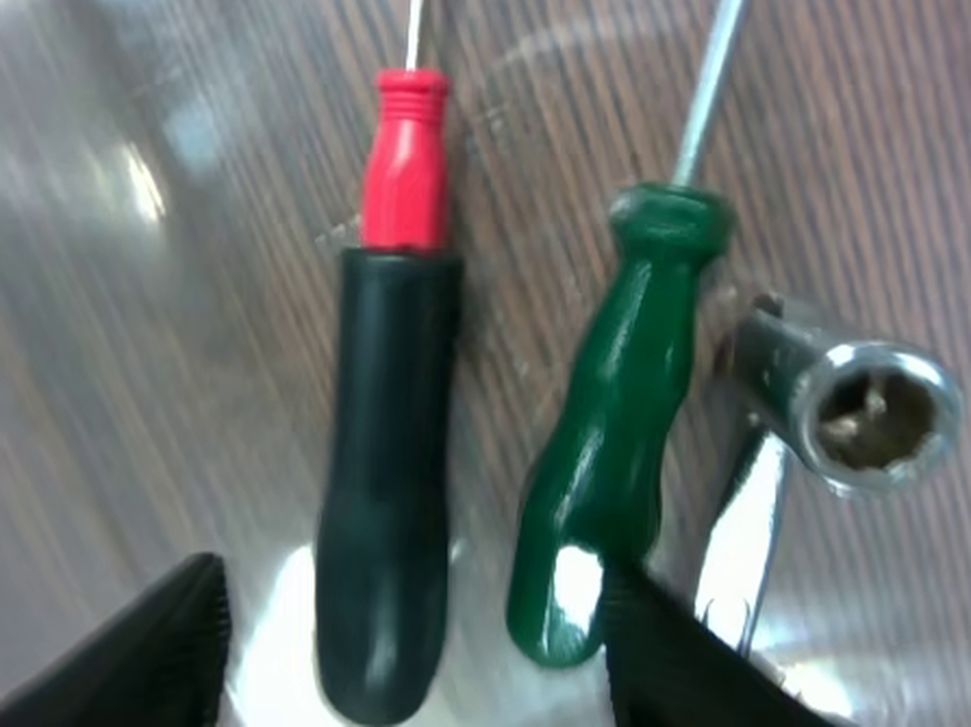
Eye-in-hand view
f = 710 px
### If a robot mixed up left and right and fetched what it thought was the left one of the green screwdriver at (607, 491) and the socket wrench at (846, 404) in this image, which would it bring, the socket wrench at (846, 404) or the green screwdriver at (607, 491)?
the socket wrench

### Suppose wrapping paper unrolled sideways across the frame reached the socket wrench at (846, 404) first and the black-and-red screwdriver at (389, 467) second. Which edge, right or left, did it start at?
right

### Which horizontal direction in the image must a gripper holding the green screwdriver at (607, 491) go to deliver it to the black-and-red screwdriver at (389, 467), right or left?
left

